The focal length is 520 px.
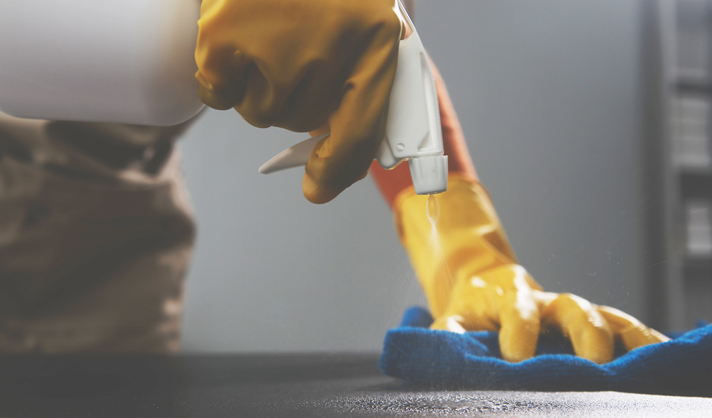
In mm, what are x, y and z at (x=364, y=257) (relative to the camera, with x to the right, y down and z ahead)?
(11, 61, 655)

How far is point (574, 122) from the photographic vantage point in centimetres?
109

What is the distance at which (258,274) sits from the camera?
1185 mm

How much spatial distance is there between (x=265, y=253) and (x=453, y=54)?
789 mm

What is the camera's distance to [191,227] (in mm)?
897

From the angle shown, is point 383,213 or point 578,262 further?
point 383,213

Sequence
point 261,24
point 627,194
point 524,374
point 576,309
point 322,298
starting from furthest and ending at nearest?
point 627,194 > point 322,298 > point 576,309 > point 524,374 > point 261,24

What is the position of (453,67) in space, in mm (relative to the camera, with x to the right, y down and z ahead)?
(271, -391, 1413)

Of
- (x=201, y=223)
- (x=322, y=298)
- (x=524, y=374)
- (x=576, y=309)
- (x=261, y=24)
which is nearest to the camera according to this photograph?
(x=261, y=24)

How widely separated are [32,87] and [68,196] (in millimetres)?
509

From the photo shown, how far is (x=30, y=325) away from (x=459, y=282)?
0.64 metres

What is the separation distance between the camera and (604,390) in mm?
398

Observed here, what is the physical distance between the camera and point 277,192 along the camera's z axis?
4.24 feet

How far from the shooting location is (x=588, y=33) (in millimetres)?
1505

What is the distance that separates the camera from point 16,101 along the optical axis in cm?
34

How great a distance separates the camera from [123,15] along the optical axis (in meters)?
0.31

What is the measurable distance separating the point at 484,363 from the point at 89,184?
644 mm

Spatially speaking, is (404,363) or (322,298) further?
(322,298)

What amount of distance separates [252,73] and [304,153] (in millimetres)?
69

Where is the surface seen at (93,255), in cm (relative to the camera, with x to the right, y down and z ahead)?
(-40, 7, 80)

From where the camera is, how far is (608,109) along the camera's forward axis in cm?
169

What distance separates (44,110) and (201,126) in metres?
1.29

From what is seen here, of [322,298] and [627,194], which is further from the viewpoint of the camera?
[627,194]
